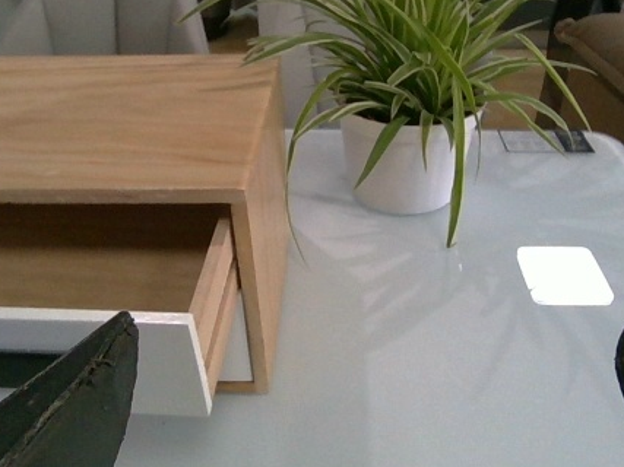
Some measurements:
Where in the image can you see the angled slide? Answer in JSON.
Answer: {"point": null}
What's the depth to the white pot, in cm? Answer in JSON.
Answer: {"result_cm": 65.2}
